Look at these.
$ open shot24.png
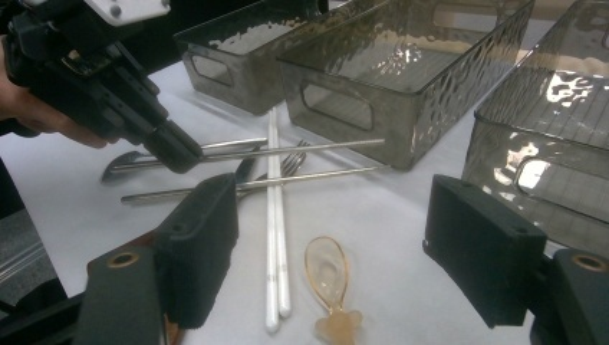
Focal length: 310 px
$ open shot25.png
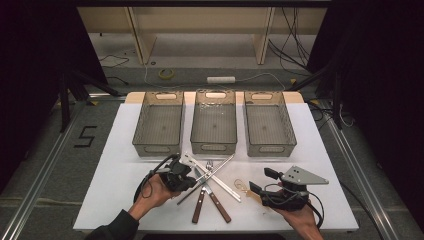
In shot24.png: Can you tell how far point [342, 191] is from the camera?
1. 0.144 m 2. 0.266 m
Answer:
2
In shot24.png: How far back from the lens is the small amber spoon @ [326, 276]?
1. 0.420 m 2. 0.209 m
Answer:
2
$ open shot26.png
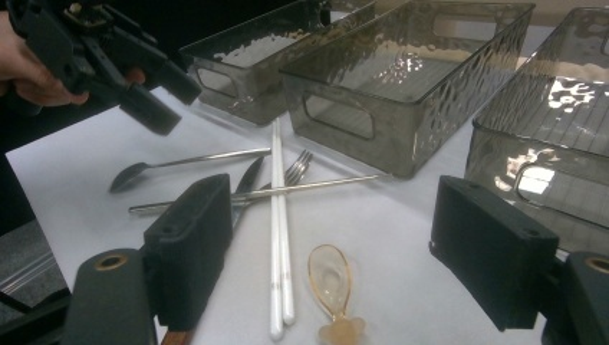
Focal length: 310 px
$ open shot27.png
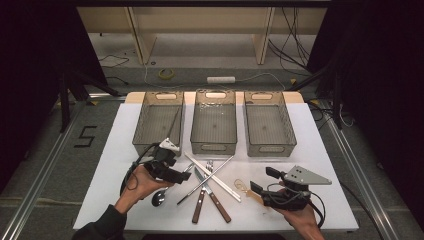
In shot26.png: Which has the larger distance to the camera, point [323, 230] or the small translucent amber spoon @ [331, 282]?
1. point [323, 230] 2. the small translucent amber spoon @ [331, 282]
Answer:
1
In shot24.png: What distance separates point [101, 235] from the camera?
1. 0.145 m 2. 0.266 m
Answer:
2
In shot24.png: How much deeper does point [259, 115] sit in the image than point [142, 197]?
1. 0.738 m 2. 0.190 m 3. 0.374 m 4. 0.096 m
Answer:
4
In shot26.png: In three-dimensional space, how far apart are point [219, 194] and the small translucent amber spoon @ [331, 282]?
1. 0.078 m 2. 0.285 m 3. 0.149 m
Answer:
3
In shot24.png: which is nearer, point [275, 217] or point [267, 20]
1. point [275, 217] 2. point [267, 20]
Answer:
1
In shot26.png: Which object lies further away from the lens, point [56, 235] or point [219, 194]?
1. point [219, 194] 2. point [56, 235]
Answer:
2
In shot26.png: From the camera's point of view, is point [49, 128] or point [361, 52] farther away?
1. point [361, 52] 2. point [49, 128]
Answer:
2
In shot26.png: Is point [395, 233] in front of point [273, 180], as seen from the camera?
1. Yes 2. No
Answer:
1
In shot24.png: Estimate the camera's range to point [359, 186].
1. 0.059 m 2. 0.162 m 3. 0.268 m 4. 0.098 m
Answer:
3
